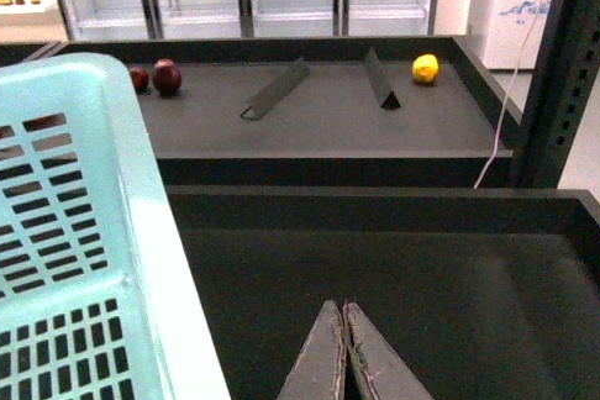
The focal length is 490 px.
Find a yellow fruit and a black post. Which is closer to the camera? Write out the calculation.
Yellow fruit: at (425, 68), depth ~ 122.6 cm
Black post: at (578, 32), depth ~ 59.5 cm
Comparison: 59.5 < 122.6
Answer: black post
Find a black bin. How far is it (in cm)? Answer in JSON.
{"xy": [596, 280], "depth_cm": 66.4}
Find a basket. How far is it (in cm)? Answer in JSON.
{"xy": [29, 280], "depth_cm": 35.9}
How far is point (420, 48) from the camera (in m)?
1.374
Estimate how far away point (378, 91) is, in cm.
119.8
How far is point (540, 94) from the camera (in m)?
0.675
